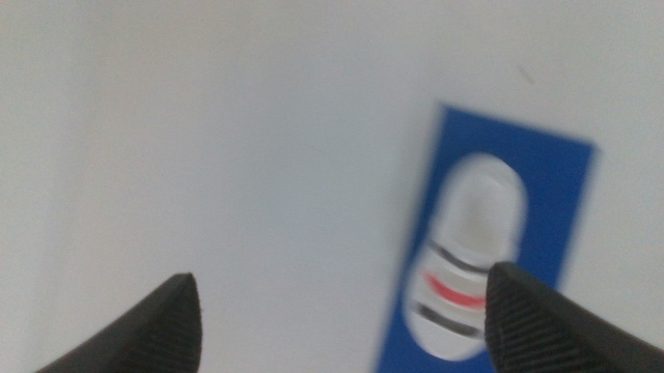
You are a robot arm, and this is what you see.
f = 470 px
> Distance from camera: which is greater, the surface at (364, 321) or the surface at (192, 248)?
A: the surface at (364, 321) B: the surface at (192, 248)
B
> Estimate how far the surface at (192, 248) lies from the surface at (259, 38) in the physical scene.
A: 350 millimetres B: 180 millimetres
B
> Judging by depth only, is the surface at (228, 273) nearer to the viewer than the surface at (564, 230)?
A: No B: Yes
A
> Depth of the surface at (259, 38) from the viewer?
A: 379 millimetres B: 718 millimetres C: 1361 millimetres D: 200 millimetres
A
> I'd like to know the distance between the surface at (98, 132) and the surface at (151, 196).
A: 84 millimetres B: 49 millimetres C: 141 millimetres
A
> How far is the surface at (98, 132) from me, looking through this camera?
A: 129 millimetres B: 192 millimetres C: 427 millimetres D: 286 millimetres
C
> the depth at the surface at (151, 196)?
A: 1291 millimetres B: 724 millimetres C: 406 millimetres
C
